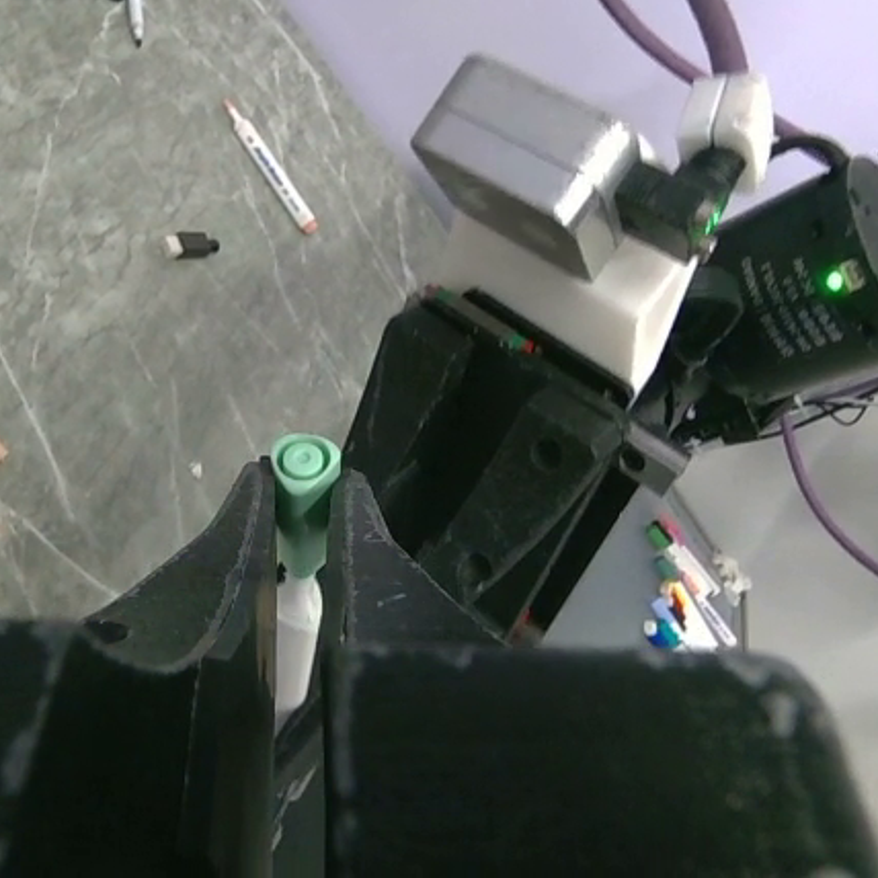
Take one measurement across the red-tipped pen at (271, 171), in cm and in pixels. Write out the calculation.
True span ≈ 11.5 cm
Endpoints: (224, 101), (312, 232)
Span in pixels = sqrt((312 - 224)^2 + (232 - 101)^2) = 158 px
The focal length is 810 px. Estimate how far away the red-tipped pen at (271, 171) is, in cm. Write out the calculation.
Distance = focal length * true span / span in pixels = 810 * 11.5 / 158 = 59.0 cm
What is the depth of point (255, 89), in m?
0.626
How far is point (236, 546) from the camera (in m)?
0.102
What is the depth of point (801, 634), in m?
1.044
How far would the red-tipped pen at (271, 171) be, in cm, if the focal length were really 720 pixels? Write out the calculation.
Distance = focal length * true span / span in pixels = 720 * 11.5 / 158 = 52.4 cm
